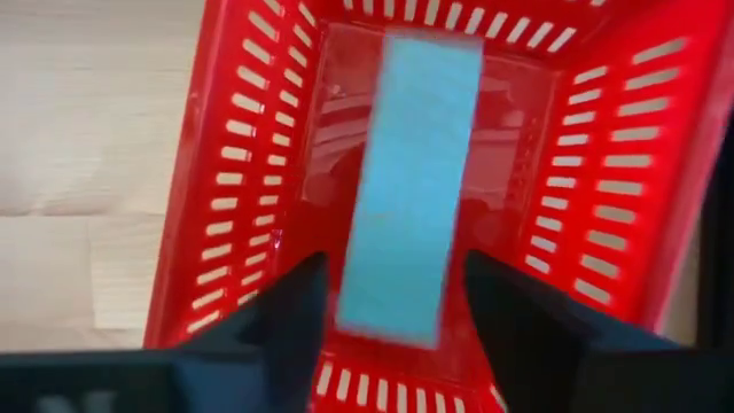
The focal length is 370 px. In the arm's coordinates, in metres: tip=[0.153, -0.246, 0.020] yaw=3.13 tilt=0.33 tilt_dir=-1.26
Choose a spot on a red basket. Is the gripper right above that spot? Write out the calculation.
Red basket: pixel (240, 172)
Where the gripper would land: (402, 249)
Offset right in the image: about -0.043 m
Offset up in the image: about 0.027 m
Image right, in the arm's axes = (cos(yaw), sin(yaw)) = (cos(3.13), sin(3.13)) = (-1.000, 0.012)
Image up, in the arm's axes = (-sin(yaw), cos(yaw)) = (-0.012, -1.000)
Move = offset right * image right + offset up * image up = -0.043 * (-1.000, 0.012) + 0.027 * (-0.012, -1.000) = (0.043, -0.028) m
Target = tip + move = (0.153, -0.246) + (0.043, -0.028) = (0.196, -0.274) m
Length of the move = sqrt(0.043^2 + (-0.028)^2) = 0.051 m
Lined up (within 0.02 m)? 0.051 >= 0.02, so no
